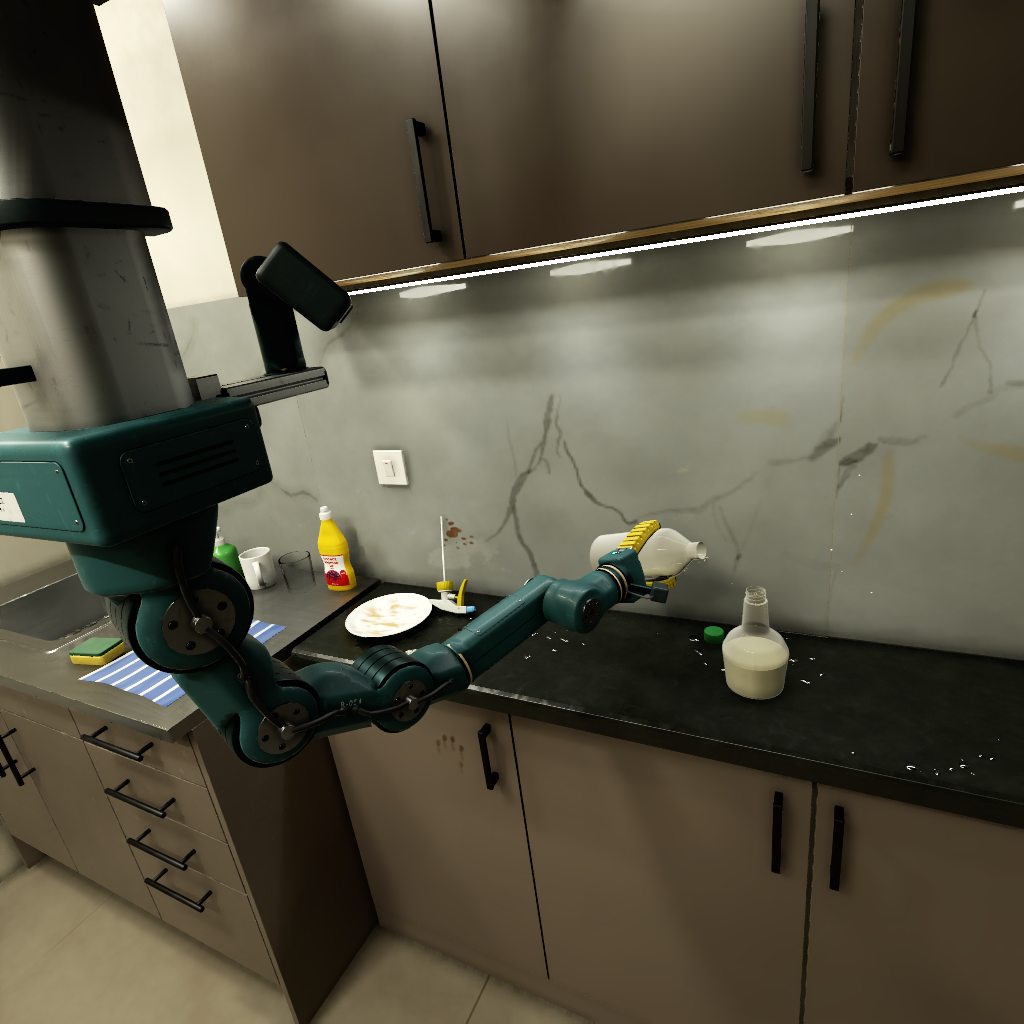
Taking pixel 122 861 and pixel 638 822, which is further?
pixel 122 861

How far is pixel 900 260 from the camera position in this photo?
881 millimetres

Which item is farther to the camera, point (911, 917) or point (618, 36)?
point (911, 917)

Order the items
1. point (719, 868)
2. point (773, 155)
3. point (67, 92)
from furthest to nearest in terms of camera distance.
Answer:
point (719, 868)
point (773, 155)
point (67, 92)

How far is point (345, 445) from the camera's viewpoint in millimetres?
1489

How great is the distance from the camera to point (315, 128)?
3.157 feet

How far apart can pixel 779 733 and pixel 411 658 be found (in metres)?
0.572

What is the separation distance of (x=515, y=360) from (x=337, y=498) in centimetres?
64.4

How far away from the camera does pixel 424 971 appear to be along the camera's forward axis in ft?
4.984

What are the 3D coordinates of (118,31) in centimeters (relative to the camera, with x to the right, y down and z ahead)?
(-89.1, -108.8, 136.1)

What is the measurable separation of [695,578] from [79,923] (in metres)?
2.041

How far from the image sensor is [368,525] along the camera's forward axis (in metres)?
1.551

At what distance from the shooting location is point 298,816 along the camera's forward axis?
1377mm

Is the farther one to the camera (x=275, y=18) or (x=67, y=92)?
(x=275, y=18)

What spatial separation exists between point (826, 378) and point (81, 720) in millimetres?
1666

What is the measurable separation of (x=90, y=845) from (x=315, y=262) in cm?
165.3

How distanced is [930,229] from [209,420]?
0.973 meters

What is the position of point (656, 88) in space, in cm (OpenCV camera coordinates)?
(17.8, -52.1, 74.0)

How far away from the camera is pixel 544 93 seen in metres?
0.797

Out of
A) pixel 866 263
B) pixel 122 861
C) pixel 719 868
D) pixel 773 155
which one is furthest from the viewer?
pixel 122 861

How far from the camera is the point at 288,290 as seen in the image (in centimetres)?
56.0

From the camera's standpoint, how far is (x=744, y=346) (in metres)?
1.013

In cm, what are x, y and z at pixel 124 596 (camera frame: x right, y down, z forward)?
(-33.1, 7.2, 51.3)
